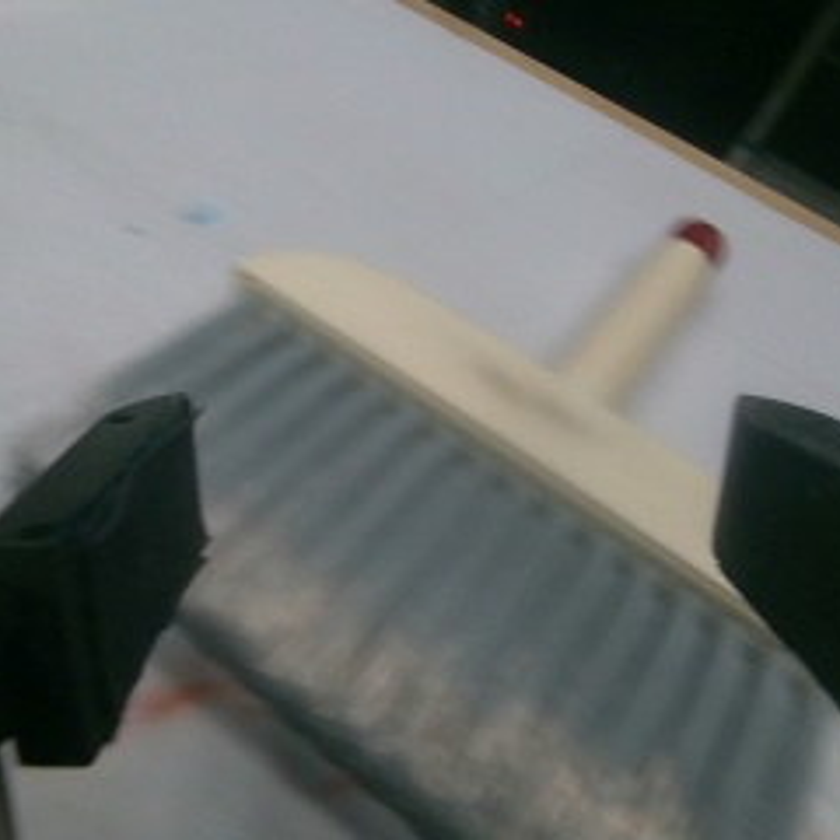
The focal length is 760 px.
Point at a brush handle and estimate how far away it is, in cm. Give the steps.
Pixel: (607, 362)
Opposite edges: (622, 291), (673, 327)
Size in the image = √((673 - 622)² + (327 - 291)²) = 62 px
Physical size ≈ 1.9 cm
Distance = focal length × physical size / size in the image = 760 × 1.9 / 62 = 23.3 cm
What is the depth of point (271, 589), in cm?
14.2
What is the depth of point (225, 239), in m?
0.225
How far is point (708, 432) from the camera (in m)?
0.228
